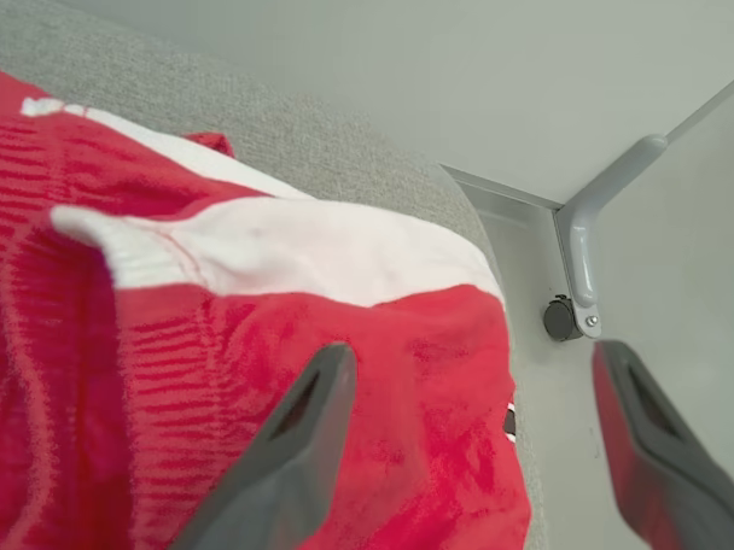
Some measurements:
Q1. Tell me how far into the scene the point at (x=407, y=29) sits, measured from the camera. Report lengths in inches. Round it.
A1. ~24 inches

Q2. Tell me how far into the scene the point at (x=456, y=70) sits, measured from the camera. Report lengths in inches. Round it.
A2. ~26 inches

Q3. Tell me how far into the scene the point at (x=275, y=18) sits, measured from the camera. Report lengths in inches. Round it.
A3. ~24 inches

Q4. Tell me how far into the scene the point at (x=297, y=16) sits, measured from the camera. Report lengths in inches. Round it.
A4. ~24 inches

